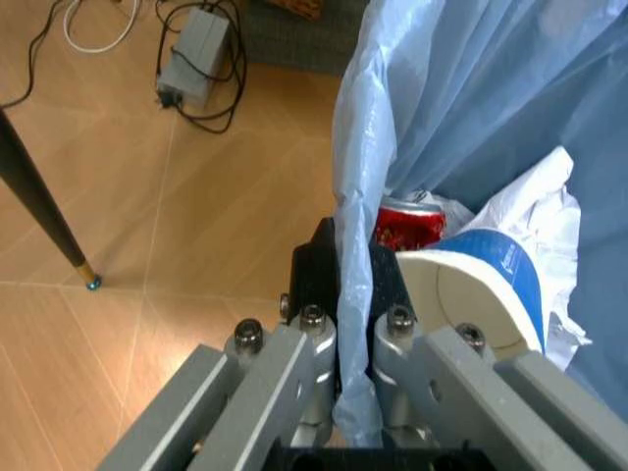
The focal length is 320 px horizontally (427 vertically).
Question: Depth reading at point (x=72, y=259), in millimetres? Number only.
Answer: 667

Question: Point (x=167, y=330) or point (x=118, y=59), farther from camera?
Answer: point (x=118, y=59)

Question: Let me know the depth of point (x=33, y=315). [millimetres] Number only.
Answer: 736

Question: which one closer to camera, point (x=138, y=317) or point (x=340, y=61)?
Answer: point (x=138, y=317)

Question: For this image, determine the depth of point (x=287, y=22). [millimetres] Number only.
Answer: 981

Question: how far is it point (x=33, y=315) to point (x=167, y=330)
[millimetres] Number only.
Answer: 303

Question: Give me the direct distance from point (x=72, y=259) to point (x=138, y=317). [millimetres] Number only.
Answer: 174

